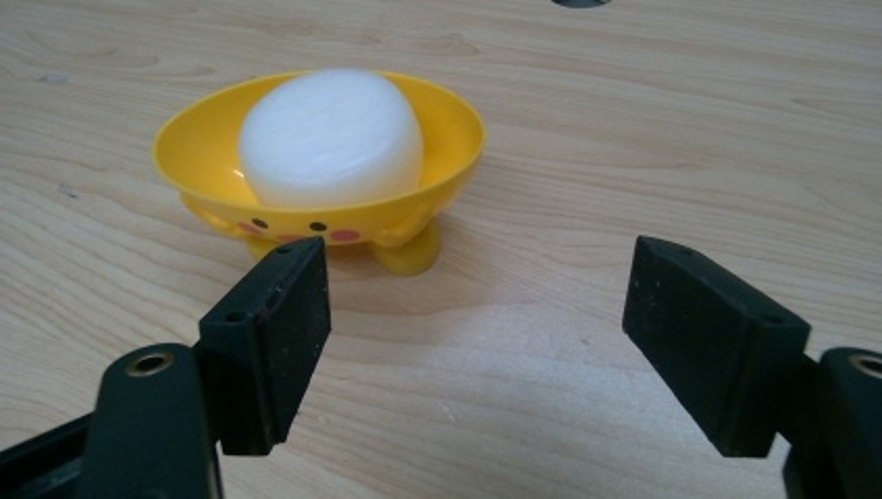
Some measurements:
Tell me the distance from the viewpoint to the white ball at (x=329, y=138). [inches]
roughly 6in
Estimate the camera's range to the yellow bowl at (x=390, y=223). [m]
roughly 0.15m
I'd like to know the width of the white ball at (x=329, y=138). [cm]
roughly 6cm
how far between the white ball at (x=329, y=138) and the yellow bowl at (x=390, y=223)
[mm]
roughly 35mm
